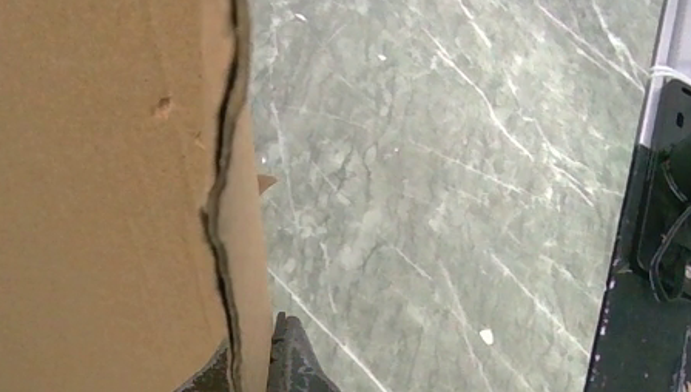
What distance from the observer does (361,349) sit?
0.39m

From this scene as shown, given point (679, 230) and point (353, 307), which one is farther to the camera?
point (679, 230)

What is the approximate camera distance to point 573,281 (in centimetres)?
46.7

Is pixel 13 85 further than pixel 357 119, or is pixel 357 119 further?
pixel 357 119

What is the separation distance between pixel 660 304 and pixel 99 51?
0.47 metres

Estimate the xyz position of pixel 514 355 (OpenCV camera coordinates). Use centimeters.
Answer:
(10.7, 10.2, 42.5)

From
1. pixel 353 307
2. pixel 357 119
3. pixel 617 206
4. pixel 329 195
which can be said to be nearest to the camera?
pixel 353 307

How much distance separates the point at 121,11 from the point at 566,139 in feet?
1.57

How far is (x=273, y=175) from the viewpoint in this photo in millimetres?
431

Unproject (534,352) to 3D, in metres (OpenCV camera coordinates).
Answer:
(0.121, 0.101, 0.431)

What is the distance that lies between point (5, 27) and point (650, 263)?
0.47 metres

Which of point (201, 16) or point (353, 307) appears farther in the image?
point (353, 307)

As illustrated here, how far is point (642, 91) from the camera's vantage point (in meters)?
0.58

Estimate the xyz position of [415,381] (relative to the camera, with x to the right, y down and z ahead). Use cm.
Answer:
(4.2, 11.1, 39.5)

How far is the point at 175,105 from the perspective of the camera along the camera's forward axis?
105 mm

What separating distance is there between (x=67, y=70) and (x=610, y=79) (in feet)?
1.79

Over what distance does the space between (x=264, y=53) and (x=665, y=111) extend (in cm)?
33.3

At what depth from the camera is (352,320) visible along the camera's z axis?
0.40 m

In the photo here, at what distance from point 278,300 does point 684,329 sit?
0.29 m

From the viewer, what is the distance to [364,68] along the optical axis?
1.633 feet

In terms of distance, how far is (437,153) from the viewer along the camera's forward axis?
1.581 feet

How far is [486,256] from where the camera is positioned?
45.4 centimetres

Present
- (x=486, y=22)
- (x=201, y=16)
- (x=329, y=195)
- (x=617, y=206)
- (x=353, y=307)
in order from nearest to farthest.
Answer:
1. (x=201, y=16)
2. (x=353, y=307)
3. (x=329, y=195)
4. (x=617, y=206)
5. (x=486, y=22)
